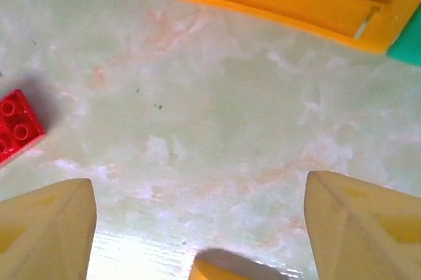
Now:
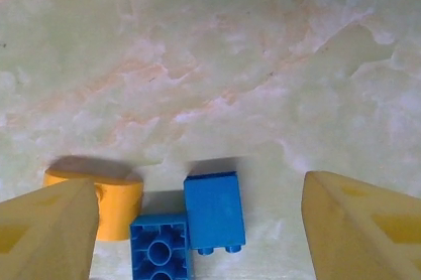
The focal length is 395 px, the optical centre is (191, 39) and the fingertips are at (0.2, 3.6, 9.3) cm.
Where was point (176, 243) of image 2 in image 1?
out of view
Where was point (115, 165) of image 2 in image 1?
[273, 272]
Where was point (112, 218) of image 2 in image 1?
out of view
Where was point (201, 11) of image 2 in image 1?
[404, 119]
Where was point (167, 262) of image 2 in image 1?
out of view
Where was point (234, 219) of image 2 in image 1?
out of view
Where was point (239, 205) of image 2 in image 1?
out of view
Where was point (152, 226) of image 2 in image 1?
out of view
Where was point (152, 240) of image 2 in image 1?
out of view
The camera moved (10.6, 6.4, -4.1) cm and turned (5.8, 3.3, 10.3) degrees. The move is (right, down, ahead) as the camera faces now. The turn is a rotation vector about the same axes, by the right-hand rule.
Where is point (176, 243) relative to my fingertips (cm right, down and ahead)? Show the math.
Same point in image 1: out of view, so can't triangulate
Estimated depth ≈ 22.0 cm
Right of the camera ≈ -0.9 cm
Down from the camera ≈ 11.5 cm
Offset = (right, down, depth) - fingertips = (-0.9, 11.5, 22.0) - (0.2, 3.6, 9.3) = (-1.1, 7.9, 12.7) cm
Would the fingertips close on that exact spot? no
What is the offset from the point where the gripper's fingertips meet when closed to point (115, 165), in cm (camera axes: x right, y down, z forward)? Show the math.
Same point in image 1: (273, 272)
Lens distortion: small
With the camera's turn undone = (273, 272) rotated by (-5.8, -3.3, -10.3) degrees = (300, 308)
Parallax in x = 300 - 115 = 185 px
Pixels from centre = 300 - 191 = 109 px
Depth = (focal length · move right - pixels from centre · move ahead) / parallax = (395 · 10.6 - 109 · (-4.1)) / 185 = (4187 - (-446.9)) / 185 = 4633.9 / 185 = 25.0 cm
Right of the camera = (x - centre x) · depth / focal length = (115 - 191) · 25.0 / 395 = -4.8 cm
Down from the camera = (y - centre y) · depth / focal length = (165 - 39) · 25.0 / 395 = 8.0 cm
Offset = (right, down, depth) - fingertips = (-4.8, 8.0, 25.0) - (0.2, 3.6, 9.3) = (-5.0, 4.4, 15.7) cm
Would the fingertips close on that exact spot? no
